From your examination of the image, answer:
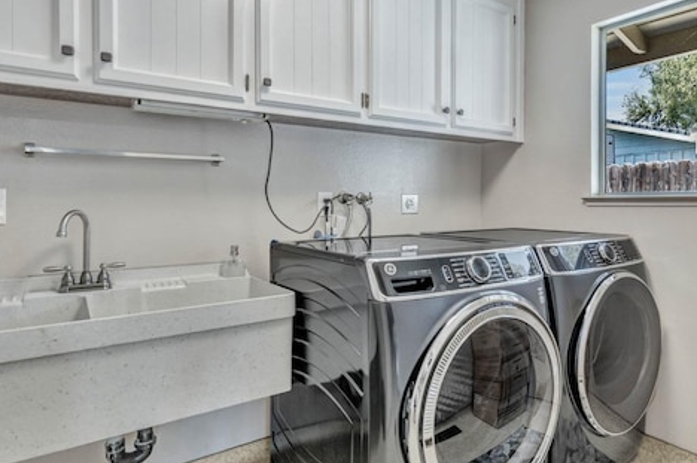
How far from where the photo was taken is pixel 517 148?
8.84ft

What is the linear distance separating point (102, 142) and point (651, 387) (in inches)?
97.6

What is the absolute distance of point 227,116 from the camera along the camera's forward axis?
6.25 feet

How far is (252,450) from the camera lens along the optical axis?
83.1 inches

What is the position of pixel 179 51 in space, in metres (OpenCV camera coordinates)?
(-0.57, -0.62, 1.64)

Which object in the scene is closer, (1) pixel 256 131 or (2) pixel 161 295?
(2) pixel 161 295

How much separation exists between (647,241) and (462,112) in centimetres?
108

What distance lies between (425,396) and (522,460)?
0.53m

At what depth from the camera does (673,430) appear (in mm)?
2026

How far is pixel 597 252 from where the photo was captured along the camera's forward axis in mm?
1874

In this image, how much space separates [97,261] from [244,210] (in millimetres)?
599

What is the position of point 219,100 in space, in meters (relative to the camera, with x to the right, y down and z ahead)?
(-0.46, -0.47, 1.72)

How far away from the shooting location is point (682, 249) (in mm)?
1976

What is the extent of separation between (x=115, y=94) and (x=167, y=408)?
1.00 meters

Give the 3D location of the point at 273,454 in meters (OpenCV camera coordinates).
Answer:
(-0.30, 0.91, 1.92)

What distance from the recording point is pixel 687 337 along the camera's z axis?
6.49ft

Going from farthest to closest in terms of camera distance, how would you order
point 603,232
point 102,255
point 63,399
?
point 603,232 > point 102,255 > point 63,399

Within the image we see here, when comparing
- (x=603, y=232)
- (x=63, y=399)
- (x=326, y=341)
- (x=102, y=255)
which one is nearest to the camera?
(x=63, y=399)

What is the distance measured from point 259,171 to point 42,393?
1.20 meters

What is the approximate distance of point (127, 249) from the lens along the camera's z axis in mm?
1862

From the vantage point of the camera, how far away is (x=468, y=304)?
1.40m

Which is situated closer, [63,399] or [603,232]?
[63,399]

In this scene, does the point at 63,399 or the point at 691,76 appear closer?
the point at 63,399
